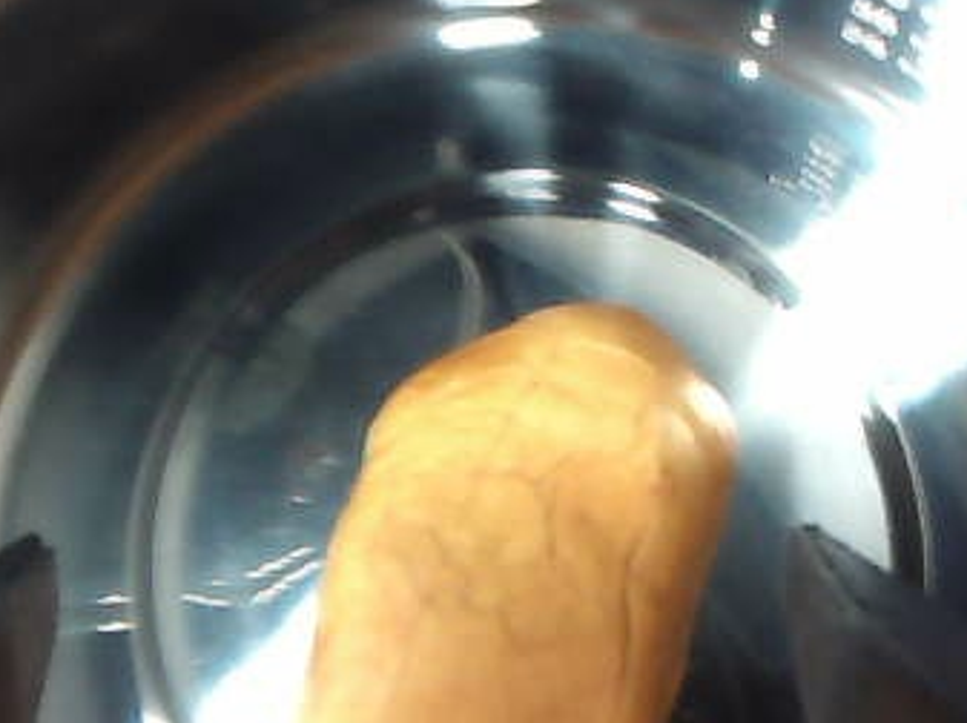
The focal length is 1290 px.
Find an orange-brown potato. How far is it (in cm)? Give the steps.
Pixel: (512, 626)
Opposite edges: (321, 581), (683, 672)
Size in the image = √((683 - 321)² + (672 - 581)²) = 373 px
True size ≈ 4.8 cm
Distance from the camera = focal length · true size / size in the image = 1290 · 4.8 / 373 = 16.6 cm
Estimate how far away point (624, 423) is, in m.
0.168
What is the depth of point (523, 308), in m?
0.240
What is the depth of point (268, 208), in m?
0.242
